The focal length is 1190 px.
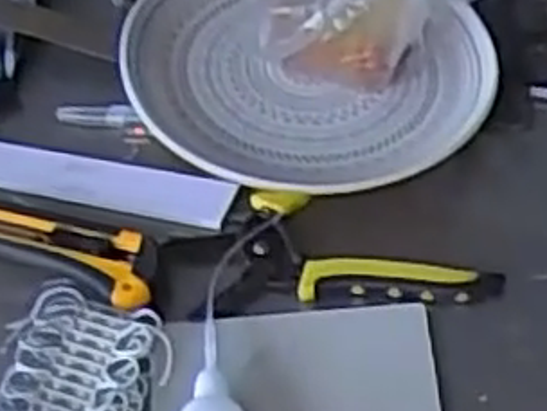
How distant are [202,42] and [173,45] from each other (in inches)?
0.77

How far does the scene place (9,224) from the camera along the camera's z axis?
637mm

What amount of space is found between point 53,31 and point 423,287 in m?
0.290

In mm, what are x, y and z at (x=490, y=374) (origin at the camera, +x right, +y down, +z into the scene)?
(106, 82, 578)

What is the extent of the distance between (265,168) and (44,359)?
6.05 inches

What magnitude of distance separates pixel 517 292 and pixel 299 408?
0.134 m

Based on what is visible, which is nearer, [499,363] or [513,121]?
[499,363]

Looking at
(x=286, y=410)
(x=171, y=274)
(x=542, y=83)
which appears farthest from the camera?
(x=542, y=83)

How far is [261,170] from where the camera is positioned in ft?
2.068

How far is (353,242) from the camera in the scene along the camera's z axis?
0.614 m

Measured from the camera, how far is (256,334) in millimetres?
587

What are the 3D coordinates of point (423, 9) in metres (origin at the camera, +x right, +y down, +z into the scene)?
(0.082, -0.106, 0.653)

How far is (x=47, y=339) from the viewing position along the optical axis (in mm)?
580

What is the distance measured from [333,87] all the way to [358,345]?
6.26 inches

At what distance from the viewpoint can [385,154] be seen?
25.41 inches

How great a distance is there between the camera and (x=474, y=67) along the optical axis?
27.00 inches

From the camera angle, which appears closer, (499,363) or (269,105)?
(499,363)

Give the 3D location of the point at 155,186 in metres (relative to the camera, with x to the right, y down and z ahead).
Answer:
(-0.065, -0.010, 0.661)

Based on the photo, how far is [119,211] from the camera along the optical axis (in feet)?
2.153

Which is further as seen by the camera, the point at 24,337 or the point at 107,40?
the point at 107,40

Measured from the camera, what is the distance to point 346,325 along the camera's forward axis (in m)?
0.595

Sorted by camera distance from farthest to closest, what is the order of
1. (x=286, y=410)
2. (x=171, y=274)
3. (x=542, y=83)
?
(x=542, y=83) > (x=171, y=274) > (x=286, y=410)

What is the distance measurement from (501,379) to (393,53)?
0.189 metres
